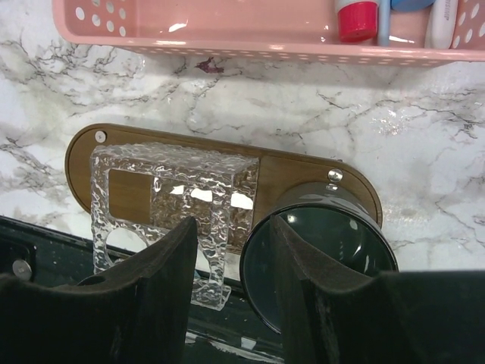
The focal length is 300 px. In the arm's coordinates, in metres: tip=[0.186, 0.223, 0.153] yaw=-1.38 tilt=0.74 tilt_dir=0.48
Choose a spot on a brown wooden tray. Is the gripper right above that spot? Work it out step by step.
Brown wooden tray: at (283, 171)
Going straight down, the gripper lands at: (271, 186)
Gap right in the image ~ 0.010 m
Gap up in the image ~ 0.013 m
Image right, in the arm's axes = (cos(yaw), sin(yaw)) = (cos(-1.38), sin(-1.38)) = (0.190, -0.982)
Image up, in the arm's axes = (-sin(yaw), cos(yaw)) = (0.982, 0.190)
Move = gap right * image right + gap up * image up = 0.010 * (0.190, -0.982) + 0.013 * (0.982, 0.190) = (0.015, -0.007) m
Target = tip + move = (0.186, 0.223) + (0.015, -0.007) = (0.201, 0.216) m
Length of the move = sqrt(0.015**2 + (-0.007)**2) = 0.017 m
Lined up (within 0.02 m)? 0.017 < 0.02, so yes
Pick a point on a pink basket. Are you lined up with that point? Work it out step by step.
Pink basket: at (276, 29)
Going straight down, the gripper lands at: (271, 186)
Gap right in the image ~ 0.001 m
Gap up in the image ~ 0.133 m
Image right, in the arm's axes = (cos(yaw), sin(yaw)) = (cos(-1.38), sin(-1.38)) = (0.190, -0.982)
Image up, in the arm's axes = (-sin(yaw), cos(yaw)) = (0.982, 0.190)
Move = gap right * image right + gap up * image up = 0.001 * (0.190, -0.982) + 0.133 * (0.982, 0.190) = (0.131, 0.024) m
Target = tip + move = (0.186, 0.223) + (0.131, 0.024) = (0.317, 0.247) m
Length of the move = sqrt(0.131**2 + 0.024**2) = 0.133 m
Lined up (within 0.02 m)? 0.133 >= 0.02, so no
